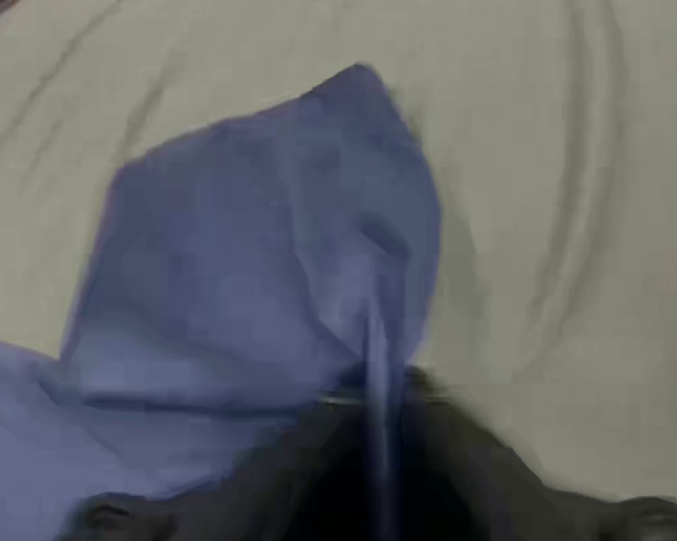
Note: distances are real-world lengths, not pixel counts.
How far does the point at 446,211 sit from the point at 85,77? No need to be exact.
305 millimeters.
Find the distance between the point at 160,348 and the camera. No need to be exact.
104 millimeters.
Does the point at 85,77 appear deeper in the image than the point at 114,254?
Yes.
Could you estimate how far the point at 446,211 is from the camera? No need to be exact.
123 millimeters.
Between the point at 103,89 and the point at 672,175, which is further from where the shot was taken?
The point at 103,89.
